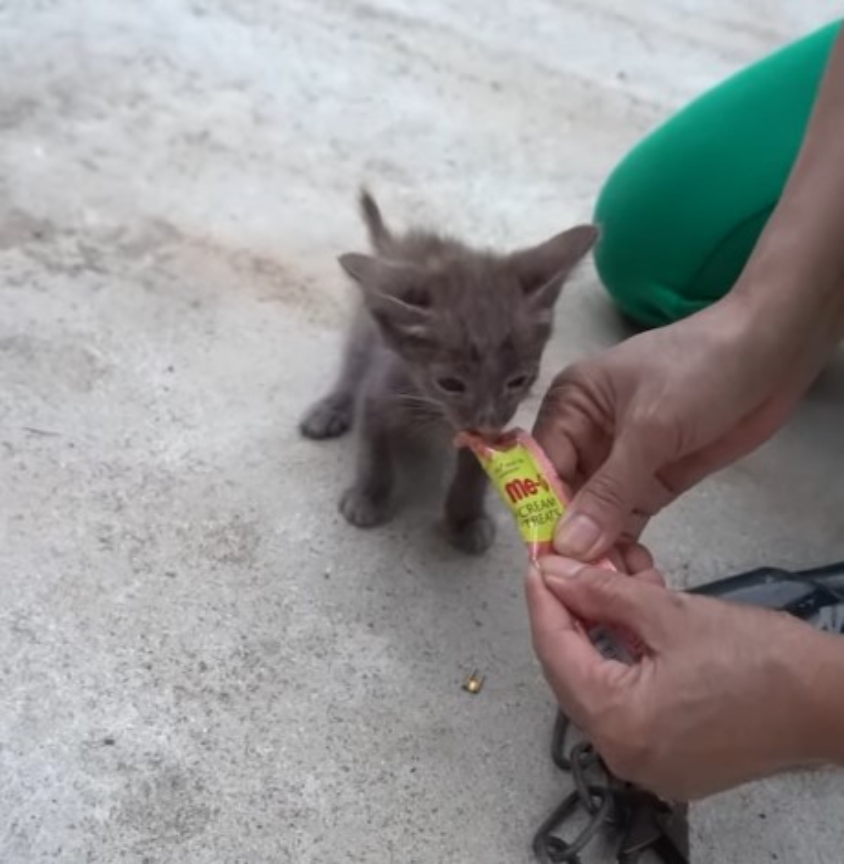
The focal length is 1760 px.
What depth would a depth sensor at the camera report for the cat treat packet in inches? 23.4 in
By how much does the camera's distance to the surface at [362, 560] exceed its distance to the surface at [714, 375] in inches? 3.8 in
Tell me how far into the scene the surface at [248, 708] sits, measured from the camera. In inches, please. 25.6 in
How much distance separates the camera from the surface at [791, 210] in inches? 25.5 in
